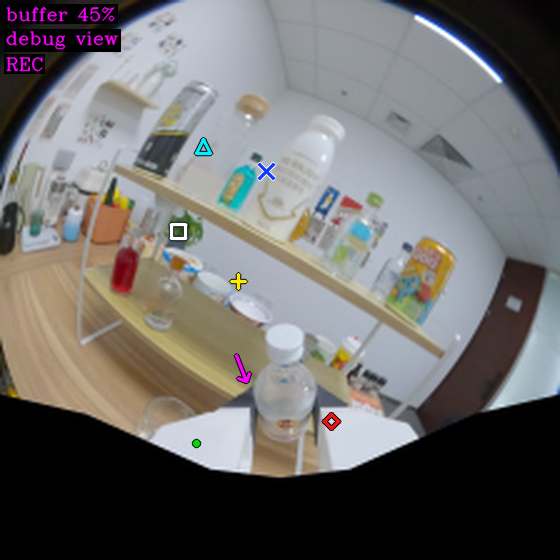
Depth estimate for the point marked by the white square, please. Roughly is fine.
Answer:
The depth is 1307 mm.
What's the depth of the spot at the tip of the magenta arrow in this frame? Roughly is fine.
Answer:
The spot at the tip of the magenta arrow sits about 257 mm away.
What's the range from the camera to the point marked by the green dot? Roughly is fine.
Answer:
About 57 mm from the camera.
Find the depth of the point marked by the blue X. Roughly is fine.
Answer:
It's about 1904 mm away.
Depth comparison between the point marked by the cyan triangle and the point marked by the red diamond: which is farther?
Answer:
It would be the point marked by the cyan triangle.
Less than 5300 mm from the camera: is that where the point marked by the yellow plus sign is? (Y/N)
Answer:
Y.
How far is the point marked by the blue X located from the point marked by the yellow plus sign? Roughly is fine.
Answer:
Estimated: 1113 mm.
